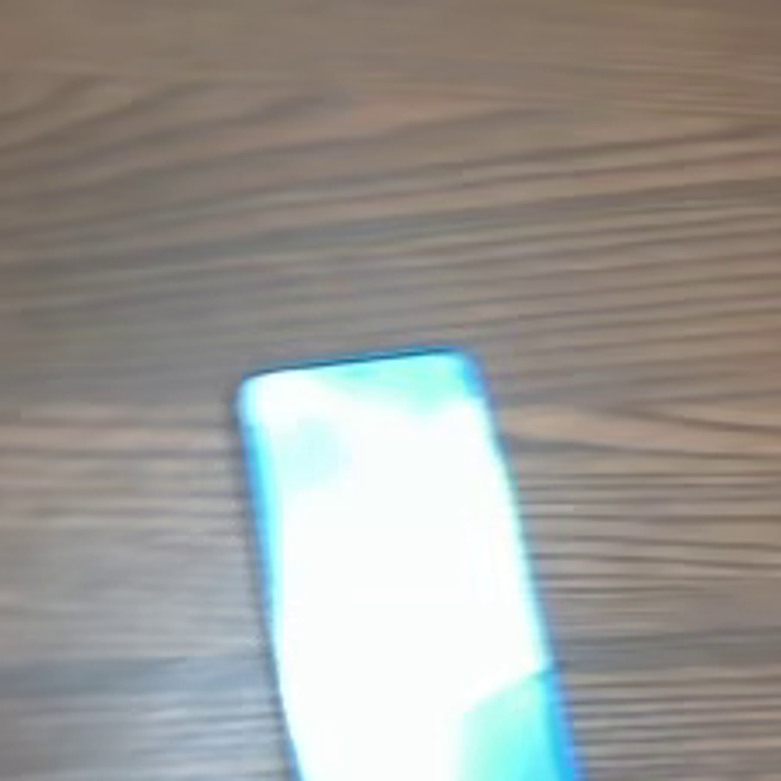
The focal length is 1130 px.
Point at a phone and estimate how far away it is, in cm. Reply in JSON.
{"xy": [416, 689], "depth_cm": 31.5}
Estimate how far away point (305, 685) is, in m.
0.310
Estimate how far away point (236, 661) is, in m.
0.313
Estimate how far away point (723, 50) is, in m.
0.471
